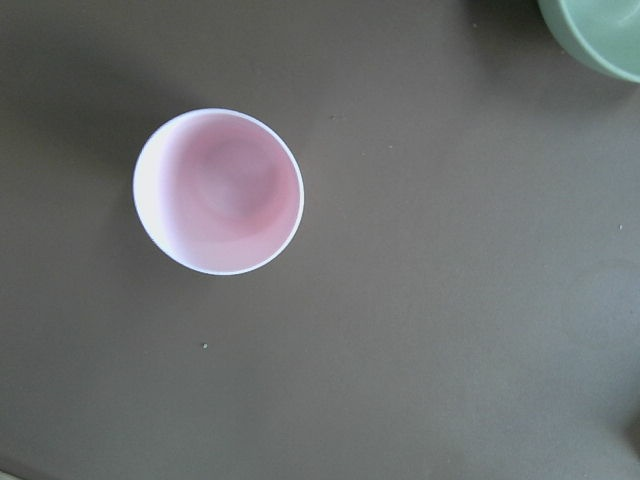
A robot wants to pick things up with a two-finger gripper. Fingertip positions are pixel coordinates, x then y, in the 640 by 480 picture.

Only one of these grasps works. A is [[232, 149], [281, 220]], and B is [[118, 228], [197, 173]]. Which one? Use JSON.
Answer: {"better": "B", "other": "finger_hits_object"}

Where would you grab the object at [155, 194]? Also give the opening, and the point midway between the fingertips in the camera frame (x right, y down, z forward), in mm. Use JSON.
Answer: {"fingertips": [[162, 273], [199, 188]], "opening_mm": 51, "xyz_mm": [-75, -4, 247]}

